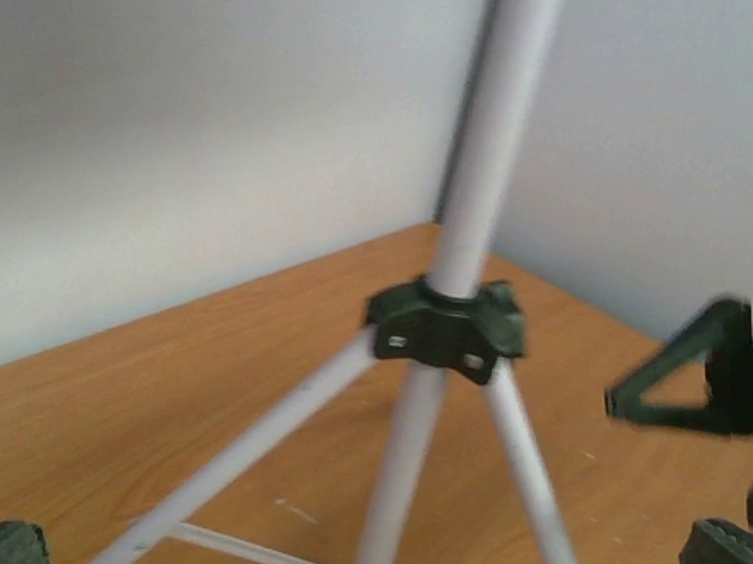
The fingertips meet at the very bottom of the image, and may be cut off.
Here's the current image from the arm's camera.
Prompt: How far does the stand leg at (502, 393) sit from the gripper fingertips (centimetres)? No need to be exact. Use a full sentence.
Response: The separation between the fingertips and the stand leg at (502, 393) measures 18 centimetres.

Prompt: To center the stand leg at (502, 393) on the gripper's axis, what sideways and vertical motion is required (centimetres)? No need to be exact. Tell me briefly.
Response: Go 6 centimetres right and 7 centimetres down.

